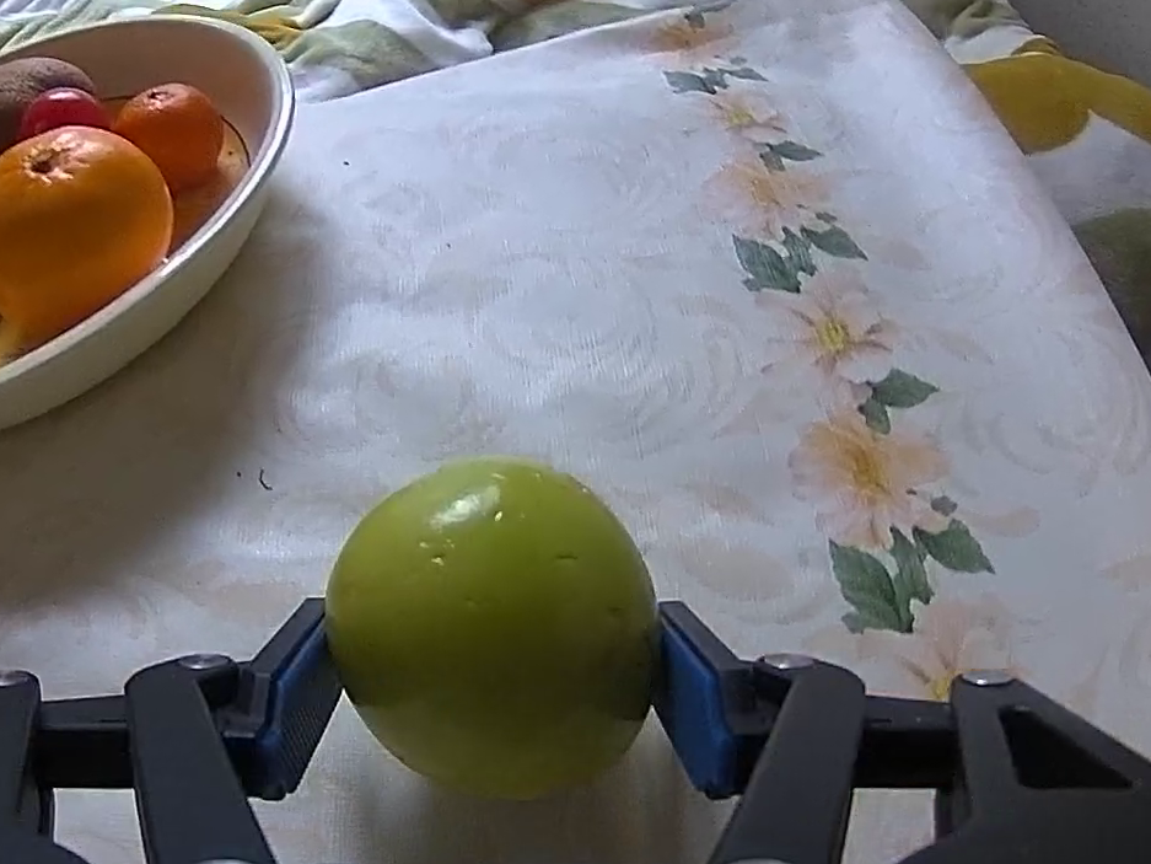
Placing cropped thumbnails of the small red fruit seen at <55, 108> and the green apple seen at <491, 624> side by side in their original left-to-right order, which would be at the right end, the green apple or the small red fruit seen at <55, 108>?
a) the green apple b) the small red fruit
a)
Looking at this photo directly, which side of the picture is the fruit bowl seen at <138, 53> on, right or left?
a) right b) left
b)
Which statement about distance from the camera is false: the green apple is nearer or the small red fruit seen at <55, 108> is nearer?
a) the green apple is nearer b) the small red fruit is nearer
b)
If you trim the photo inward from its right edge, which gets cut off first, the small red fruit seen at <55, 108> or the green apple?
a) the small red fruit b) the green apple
b)
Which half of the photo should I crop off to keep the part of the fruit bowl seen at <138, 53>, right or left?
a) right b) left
a)
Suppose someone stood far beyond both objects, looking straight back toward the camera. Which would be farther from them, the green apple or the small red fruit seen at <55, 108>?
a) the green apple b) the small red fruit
a)
